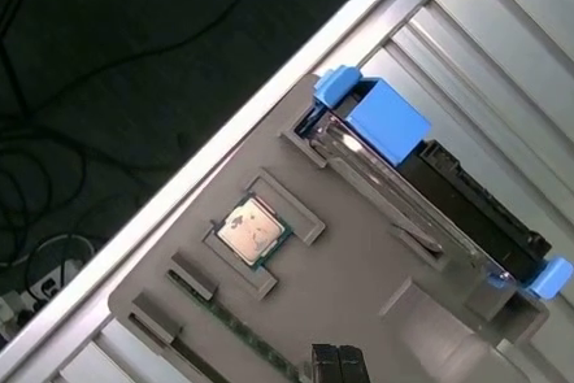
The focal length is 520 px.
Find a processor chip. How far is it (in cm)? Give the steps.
Pixel: (251, 229)
Edge pixels: (232, 211), (271, 251)
Apparent size = √((271 - 232)² + (251 - 211)²) = 56 px
Physical size ≈ 3.5 cm
Distance = focal length · physical size / apparent size = 520 · 3.5 / 56 = 32.5 cm
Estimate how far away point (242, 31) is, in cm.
114.0
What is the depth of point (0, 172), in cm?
114.0
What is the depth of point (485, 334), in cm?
34.6
